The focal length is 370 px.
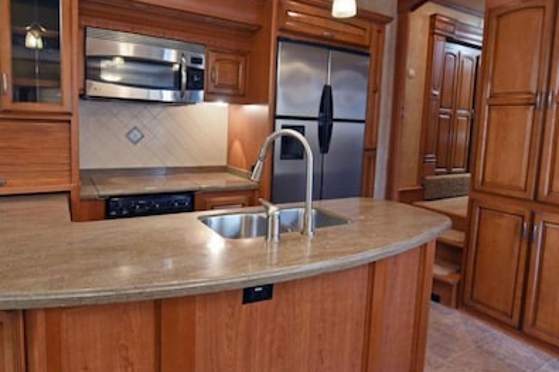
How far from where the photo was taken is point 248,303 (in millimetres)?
1309

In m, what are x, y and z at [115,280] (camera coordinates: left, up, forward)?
(0.46, -0.26, 1.02)

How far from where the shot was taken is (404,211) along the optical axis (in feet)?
6.64

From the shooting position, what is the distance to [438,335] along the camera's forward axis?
2.68 meters

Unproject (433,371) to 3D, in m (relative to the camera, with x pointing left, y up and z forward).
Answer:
(-0.90, -1.08, 2.29)

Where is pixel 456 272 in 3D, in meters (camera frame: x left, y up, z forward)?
(-1.45, -0.70, 3.17)

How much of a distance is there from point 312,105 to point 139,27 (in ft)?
4.83

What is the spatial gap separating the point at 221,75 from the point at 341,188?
1461mm

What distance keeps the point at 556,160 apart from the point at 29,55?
10.7 ft

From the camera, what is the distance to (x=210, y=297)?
1224 mm

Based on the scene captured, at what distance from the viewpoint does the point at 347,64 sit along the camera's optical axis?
321 centimetres

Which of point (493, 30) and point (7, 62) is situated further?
point (493, 30)

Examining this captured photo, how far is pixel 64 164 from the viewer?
2188mm

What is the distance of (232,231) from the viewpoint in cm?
186

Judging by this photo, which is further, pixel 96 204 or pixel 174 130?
pixel 174 130

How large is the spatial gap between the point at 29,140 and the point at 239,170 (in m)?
1.60

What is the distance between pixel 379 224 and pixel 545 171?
145 centimetres

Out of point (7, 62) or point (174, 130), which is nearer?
point (7, 62)

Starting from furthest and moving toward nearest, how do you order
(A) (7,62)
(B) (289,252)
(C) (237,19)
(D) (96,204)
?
(C) (237,19) > (D) (96,204) > (A) (7,62) > (B) (289,252)

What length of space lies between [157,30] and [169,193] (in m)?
1.24

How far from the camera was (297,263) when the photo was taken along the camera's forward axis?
1.25 metres

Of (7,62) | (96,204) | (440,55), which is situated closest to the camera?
(7,62)

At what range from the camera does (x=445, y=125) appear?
464cm
